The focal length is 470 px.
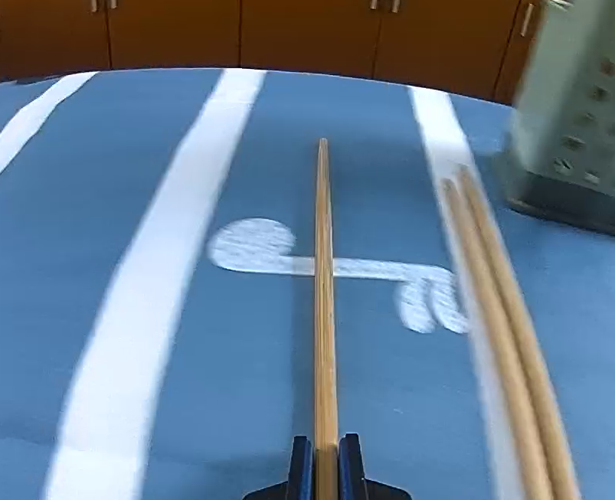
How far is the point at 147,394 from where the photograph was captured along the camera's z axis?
0.134m

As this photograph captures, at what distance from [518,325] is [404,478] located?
0.080m

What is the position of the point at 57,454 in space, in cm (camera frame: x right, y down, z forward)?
(-7.5, 5.6, 11.5)

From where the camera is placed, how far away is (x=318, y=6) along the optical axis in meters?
1.168

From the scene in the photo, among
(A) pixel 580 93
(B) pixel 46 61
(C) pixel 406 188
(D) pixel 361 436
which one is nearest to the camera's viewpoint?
(D) pixel 361 436

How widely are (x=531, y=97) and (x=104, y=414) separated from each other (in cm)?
23.5

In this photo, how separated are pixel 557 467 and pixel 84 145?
0.268 metres

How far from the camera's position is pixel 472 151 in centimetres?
26.8

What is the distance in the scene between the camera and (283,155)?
0.790 feet

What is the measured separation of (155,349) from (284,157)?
128mm

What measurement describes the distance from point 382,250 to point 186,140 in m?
0.126

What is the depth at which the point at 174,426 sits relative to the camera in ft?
0.415

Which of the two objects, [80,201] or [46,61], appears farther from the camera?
[46,61]

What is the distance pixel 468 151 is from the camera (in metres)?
0.267

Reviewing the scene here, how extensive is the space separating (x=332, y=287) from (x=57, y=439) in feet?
0.356

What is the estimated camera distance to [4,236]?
183 mm

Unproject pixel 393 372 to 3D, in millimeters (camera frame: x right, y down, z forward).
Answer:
(28, 39, 147)

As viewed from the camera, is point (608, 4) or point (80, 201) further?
point (80, 201)

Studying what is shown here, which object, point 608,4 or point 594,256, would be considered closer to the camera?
point 608,4

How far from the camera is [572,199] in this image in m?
0.218

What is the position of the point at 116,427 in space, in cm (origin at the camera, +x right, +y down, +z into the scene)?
(-5.7, 5.0, 12.4)

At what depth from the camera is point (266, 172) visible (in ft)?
0.745

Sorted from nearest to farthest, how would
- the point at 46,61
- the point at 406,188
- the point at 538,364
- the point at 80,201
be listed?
the point at 538,364 → the point at 80,201 → the point at 406,188 → the point at 46,61
